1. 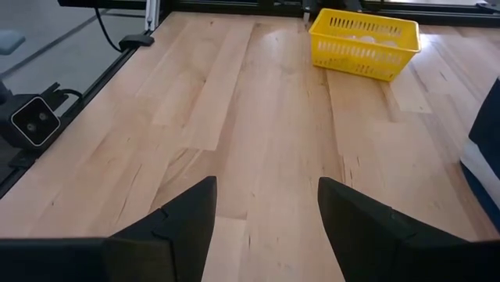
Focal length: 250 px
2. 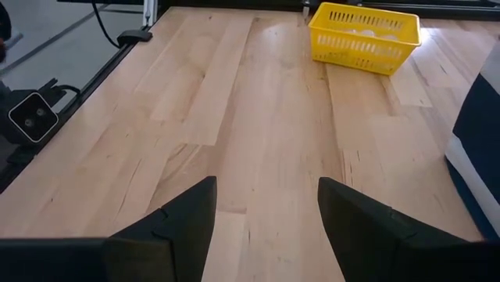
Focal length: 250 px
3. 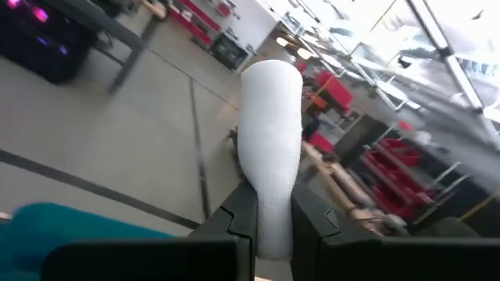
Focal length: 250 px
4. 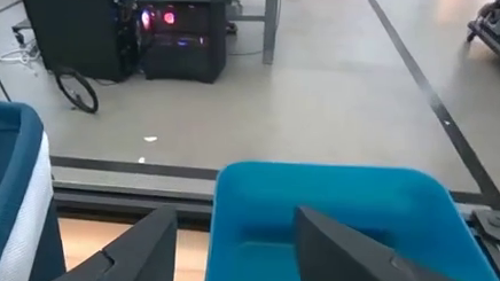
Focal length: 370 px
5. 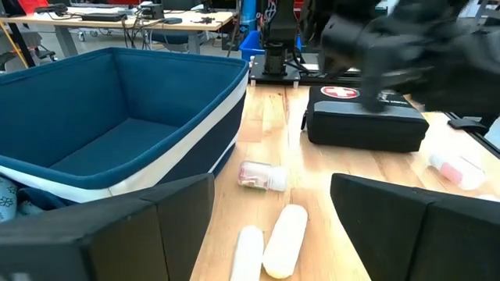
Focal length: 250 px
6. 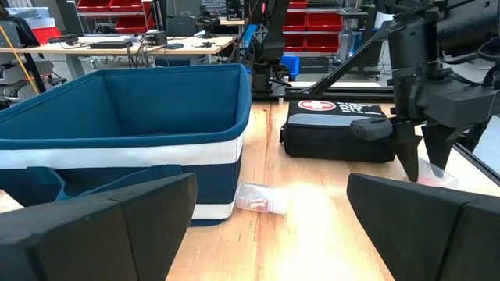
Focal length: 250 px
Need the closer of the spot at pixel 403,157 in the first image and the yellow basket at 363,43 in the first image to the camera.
spot at pixel 403,157 in the first image
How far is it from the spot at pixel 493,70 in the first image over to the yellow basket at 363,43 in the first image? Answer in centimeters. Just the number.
24.4
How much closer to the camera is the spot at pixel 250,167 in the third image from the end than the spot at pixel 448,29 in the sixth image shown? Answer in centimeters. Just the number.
3.7
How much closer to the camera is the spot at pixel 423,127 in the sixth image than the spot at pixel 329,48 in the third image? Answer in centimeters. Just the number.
440.8
